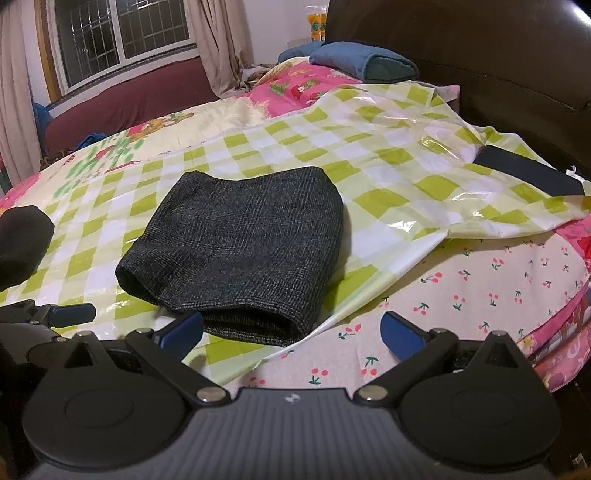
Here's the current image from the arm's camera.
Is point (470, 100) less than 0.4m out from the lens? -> nope
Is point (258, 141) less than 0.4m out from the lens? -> nope
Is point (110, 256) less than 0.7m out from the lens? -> yep
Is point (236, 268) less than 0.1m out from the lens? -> nope
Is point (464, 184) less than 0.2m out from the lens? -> nope
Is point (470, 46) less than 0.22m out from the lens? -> nope
